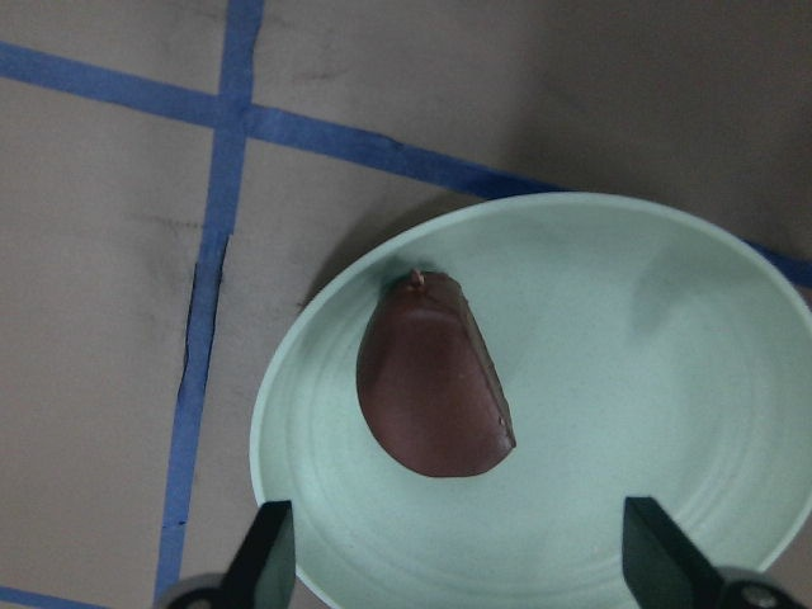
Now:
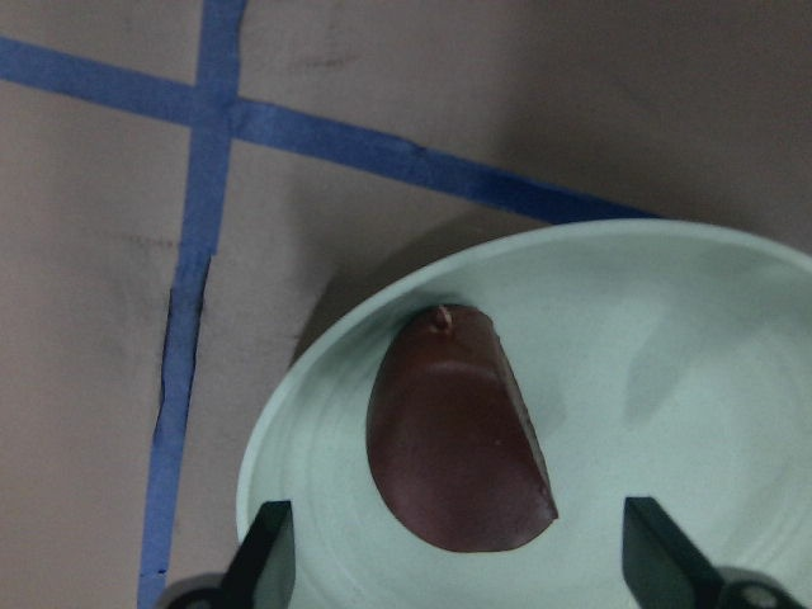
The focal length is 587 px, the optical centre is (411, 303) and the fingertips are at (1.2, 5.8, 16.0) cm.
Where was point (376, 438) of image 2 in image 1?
[365, 380]
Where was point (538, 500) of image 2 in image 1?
[498, 430]
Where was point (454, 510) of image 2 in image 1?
[430, 440]
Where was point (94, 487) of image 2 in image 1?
[125, 443]
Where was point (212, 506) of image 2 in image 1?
[227, 460]
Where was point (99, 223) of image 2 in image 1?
[137, 209]
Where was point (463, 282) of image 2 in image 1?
[435, 251]
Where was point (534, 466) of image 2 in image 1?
[495, 401]
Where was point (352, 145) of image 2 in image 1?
[342, 141]
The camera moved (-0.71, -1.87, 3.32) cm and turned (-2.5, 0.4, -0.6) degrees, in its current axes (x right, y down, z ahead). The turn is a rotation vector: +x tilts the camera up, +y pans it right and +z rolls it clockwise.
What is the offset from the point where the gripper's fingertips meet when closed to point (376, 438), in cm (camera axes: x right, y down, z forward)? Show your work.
Match in image 1: (365, 380)
Lens distortion: small
With the camera's turn undone = (365, 380) rotated by (2.5, -0.4, 0.6) degrees = (360, 354)
Disparity in y = 354 - 438 = -84 px
Pixels from centre = 354 - 303 = 51 px
Depth = (focal length · move down - pixels from centre · move ahead) / disparity = (587 · (-1.87) - 51 · 3.32) / (-84) = (-1097.69 - 169.32) / (-84) = -1267.01 / (-84) = 15.1 cm
Right of the camera = (x - centre x) · depth / focal length = (376 - 411) · 15.1 / 587 = -0.9 cm
Down from the camera = (y - centre y) · depth / focal length = (438 - 303) · 15.1 / 587 = 3.5 cm
From the fingertips = (right, down, depth) - fingertips = (-0.9, 3.5, 15.1) - (1.2, 5.8, 16.0) = (-2.1, -2.3, -0.9) cm
Between the fingers? no
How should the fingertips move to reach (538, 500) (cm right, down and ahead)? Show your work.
Match in image 1: (498, 430)
Lens distortion: small
With the camera's turn undone = (498, 430) rotated by (2.5, -0.4, 0.6) degrees = (492, 404)
Disparity in y = 404 - 500 = -96 px
Pixels from centre = 404 - 303 = 101 px
Depth = (focal length · move down - pixels from centre · move ahead) / disparity = (587 · (-1.87) - 101 · 3.32) / (-96) = (-1097.69 - 335.32) / (-96) = -1433.01 / (-96) = 14.9 cm
Right of the camera = (x - centre x) · depth / focal length = (538 - 411) · 14.9 / 587 = 3.2 cm
Down from the camera = (y - centre y) · depth / focal length = (500 - 303) · 14.9 / 587 = 5.0 cm
From the fingertips = (right, down, depth) - fingertips = (3.2, 5.0, 14.9) - (1.2, 5.8, 16.0) = (2.0, -0.8, -1.1) cm
Between the fingers? maybe
